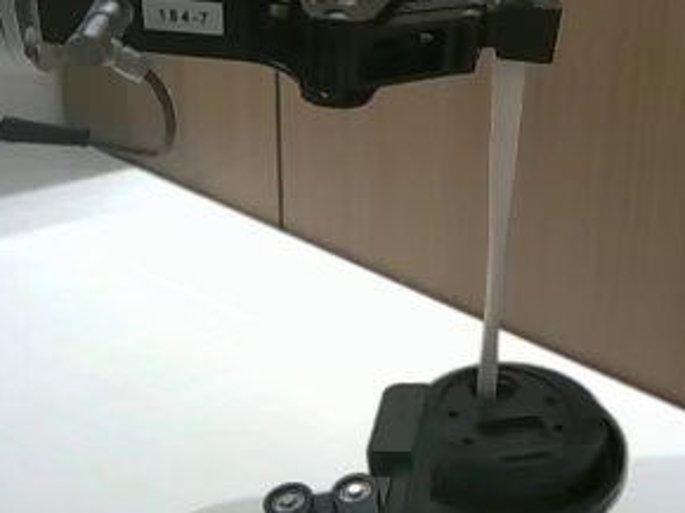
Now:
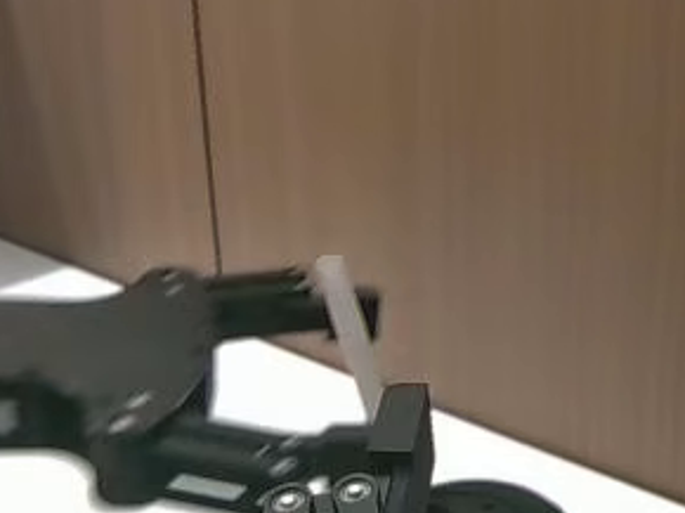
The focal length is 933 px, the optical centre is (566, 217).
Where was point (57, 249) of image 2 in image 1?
[126, 148]
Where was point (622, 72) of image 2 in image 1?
out of view
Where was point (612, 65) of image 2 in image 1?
out of view
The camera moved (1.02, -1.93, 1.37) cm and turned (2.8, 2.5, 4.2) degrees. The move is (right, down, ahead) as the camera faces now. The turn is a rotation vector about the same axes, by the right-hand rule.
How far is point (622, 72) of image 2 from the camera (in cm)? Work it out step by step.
In image 1: out of view, so can't triangulate
Estimated depth ≈ 47.8 cm
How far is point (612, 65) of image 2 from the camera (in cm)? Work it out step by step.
In image 1: out of view, so can't triangulate
Estimated depth ≈ 48.1 cm
